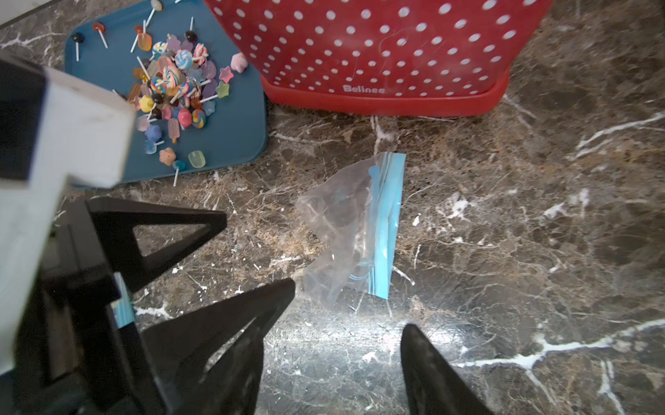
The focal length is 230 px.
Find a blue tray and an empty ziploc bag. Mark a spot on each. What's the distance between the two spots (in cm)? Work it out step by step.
Blue tray: at (234, 144), depth ≈ 33.1 cm
Empty ziploc bag: at (345, 230), depth ≈ 29.3 cm
Difference in the image plane ≈ 19.1 cm
Depth difference = 33.1 − 29.3 = 3.8 cm
Total distance = √(difference in the image plane² + depth difference²) = √(19.1² + 3.8²) = 19.5 cm
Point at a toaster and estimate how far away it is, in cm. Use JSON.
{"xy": [378, 54], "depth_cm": 18.6}
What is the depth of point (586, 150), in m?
0.238
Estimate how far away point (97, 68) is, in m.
0.399
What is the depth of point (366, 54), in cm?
18.7
